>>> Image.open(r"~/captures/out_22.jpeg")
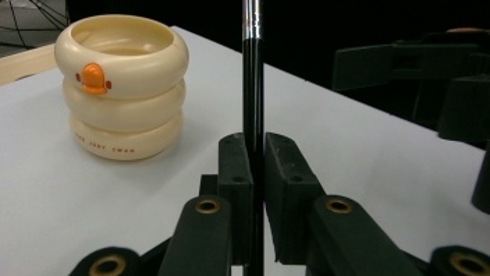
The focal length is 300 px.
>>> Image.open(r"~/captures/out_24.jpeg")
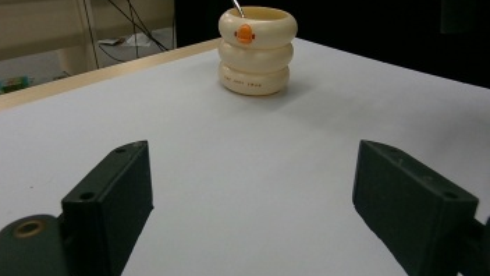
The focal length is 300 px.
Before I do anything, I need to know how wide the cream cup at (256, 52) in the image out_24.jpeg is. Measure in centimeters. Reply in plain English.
9.6 cm or so.

